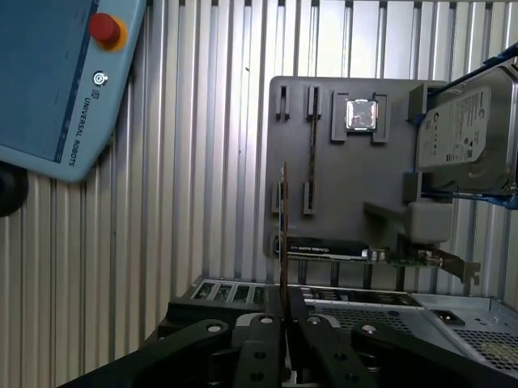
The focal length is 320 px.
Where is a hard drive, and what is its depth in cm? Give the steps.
Pixel: (465, 133)
Edges: (467, 76), (467, 196)
Apparent size = 196 − 76 = 120 px
Actual size ≈ 10.5 cm
Distance from the camera = focal length × actual size ÷ apparent size = 320 × 10.5 ÷ 120 = 28.0 cm
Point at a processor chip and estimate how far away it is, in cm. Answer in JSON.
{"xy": [360, 114], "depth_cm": 35.7}
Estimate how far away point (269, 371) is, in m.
0.083
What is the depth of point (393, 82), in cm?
36.4
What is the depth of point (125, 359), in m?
0.090
